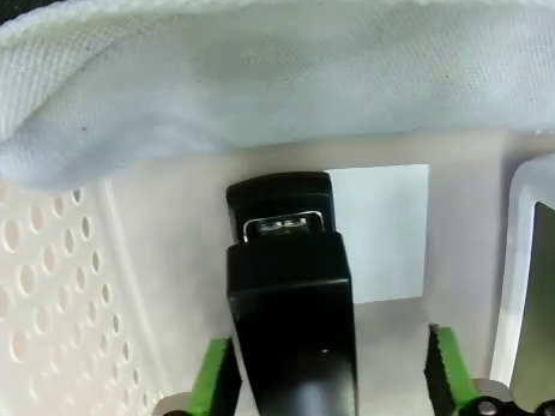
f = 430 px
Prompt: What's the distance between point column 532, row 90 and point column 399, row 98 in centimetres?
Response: About 3.1 cm.

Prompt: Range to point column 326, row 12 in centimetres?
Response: About 6.2 cm.

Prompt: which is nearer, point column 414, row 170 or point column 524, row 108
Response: Point column 524, row 108.

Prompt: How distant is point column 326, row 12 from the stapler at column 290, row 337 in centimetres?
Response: About 7.6 cm.

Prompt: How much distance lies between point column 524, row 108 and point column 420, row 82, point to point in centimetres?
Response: About 3.1 cm.

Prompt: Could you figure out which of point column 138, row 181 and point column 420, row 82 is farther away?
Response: Point column 138, row 181.

